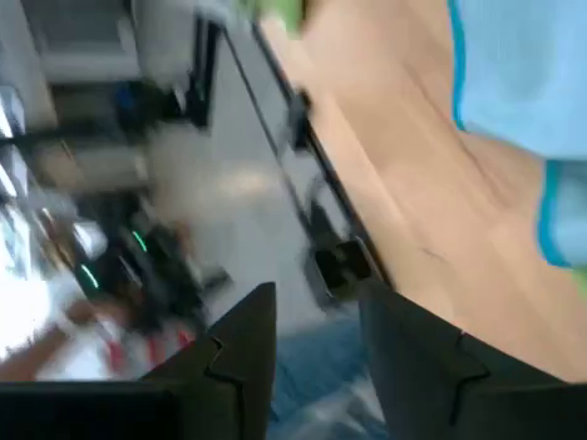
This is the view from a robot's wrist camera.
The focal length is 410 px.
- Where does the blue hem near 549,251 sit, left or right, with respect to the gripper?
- right
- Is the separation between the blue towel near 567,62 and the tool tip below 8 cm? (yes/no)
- no
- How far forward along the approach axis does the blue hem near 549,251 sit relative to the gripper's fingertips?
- 4 cm
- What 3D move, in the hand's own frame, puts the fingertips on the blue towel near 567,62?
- 9 cm to the right, then 6 cm up, then 6 cm forward
